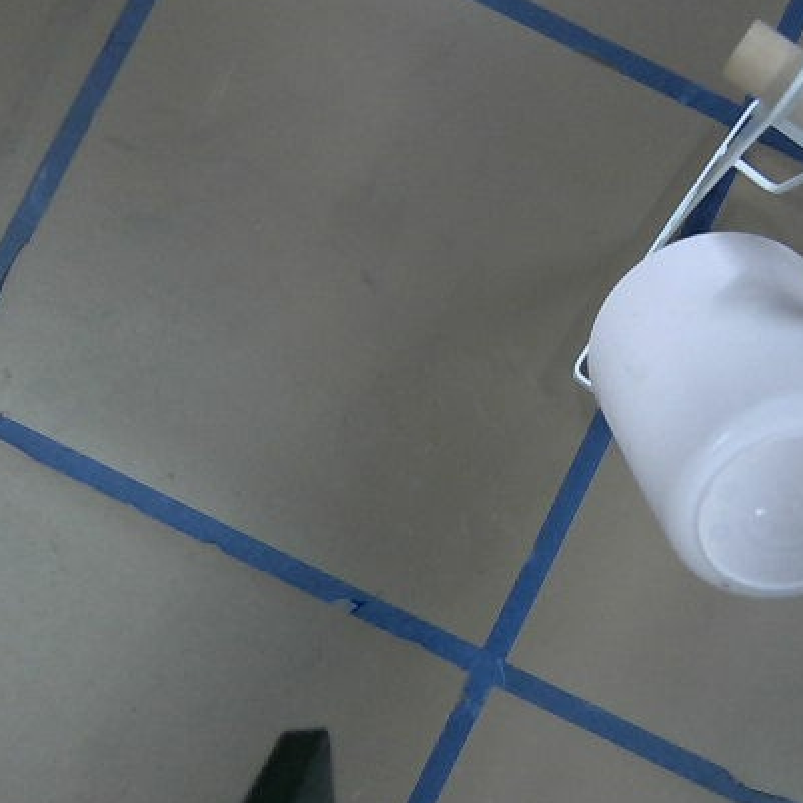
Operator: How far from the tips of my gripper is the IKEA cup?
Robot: approximately 85 mm
